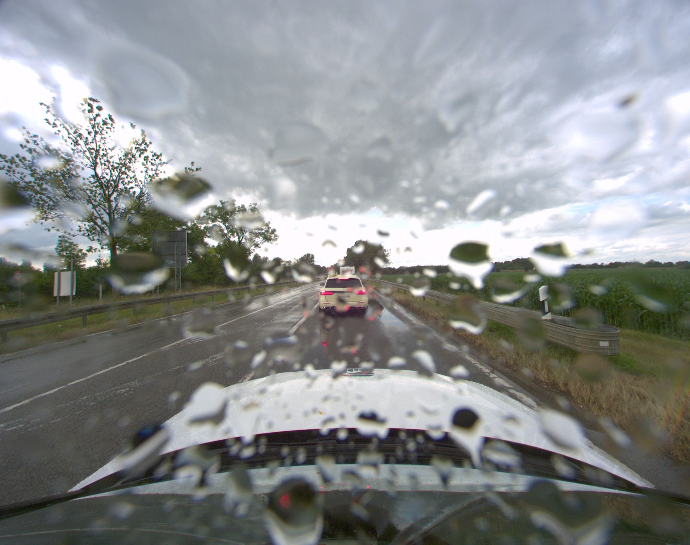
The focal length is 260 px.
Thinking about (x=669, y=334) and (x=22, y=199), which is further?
(x=22, y=199)

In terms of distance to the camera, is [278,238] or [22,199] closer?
[22,199]

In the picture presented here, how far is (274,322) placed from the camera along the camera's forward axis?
8249mm

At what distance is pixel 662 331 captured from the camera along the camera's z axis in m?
8.65

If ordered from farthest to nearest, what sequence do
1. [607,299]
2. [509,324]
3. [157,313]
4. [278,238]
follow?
1. [278,238]
2. [157,313]
3. [607,299]
4. [509,324]

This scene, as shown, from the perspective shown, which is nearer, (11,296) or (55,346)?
(55,346)

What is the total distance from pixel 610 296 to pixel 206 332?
14730 millimetres

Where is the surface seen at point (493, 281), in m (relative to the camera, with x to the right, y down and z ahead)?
(11.54, 0.82, 20.79)

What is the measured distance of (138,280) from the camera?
3181 cm

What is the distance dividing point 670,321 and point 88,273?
42.6 metres

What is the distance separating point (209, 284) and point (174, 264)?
123ft

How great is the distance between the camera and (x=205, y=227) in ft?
94.1

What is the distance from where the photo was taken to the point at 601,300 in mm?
10442

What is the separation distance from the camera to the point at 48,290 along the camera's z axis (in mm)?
24681

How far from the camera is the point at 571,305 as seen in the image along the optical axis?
12.4 m

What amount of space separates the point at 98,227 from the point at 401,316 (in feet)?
65.5

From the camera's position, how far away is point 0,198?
13467 mm

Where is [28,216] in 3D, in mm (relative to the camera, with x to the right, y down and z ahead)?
(-19325, -3263, 15550)

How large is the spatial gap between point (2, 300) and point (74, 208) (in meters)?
15.5

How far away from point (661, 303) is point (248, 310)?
15141 millimetres

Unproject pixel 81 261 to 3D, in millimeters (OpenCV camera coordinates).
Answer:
(-29130, -1059, 28043)

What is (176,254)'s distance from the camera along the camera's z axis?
62.9 ft

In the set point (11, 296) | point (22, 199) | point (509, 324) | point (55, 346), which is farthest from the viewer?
point (11, 296)
